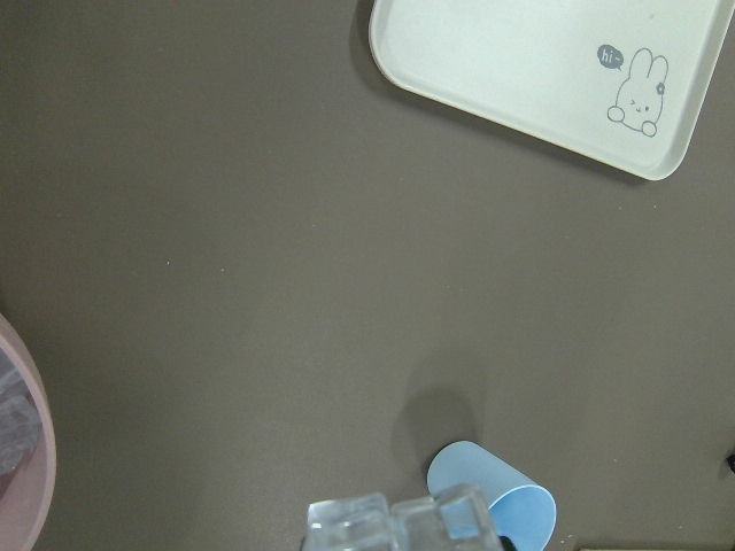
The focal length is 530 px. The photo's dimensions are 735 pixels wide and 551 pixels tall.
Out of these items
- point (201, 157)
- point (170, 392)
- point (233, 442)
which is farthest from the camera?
point (233, 442)

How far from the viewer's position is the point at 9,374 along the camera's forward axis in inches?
9.39

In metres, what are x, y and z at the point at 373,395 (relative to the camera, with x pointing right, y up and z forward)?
(0.004, -0.089, 0.407)

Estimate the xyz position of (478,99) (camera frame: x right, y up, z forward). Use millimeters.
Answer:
(78, 127, 379)

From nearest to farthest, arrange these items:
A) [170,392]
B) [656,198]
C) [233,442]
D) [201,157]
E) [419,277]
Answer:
[201,157], [170,392], [233,442], [419,277], [656,198]

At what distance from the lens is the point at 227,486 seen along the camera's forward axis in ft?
1.237

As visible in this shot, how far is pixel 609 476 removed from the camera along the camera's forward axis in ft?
1.780

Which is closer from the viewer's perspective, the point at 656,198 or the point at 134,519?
the point at 134,519

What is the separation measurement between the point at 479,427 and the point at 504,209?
0.187m

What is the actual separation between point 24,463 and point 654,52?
1.691 ft

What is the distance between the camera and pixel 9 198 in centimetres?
28.5

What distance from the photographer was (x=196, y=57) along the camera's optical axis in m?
0.304

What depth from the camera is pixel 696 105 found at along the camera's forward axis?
1.515 ft

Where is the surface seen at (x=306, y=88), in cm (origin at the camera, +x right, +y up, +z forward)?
(-3.9, 11.8, 33.2)

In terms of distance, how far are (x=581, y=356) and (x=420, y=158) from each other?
0.247m

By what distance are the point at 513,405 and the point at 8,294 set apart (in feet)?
1.256

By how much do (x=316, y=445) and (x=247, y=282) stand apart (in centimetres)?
13.8

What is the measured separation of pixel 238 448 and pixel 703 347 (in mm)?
477

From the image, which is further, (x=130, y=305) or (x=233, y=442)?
(x=233, y=442)

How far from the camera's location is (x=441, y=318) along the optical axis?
1.359 feet

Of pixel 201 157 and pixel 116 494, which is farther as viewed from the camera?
pixel 116 494

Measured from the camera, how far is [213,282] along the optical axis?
0.339 m

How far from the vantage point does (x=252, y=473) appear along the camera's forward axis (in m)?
0.382
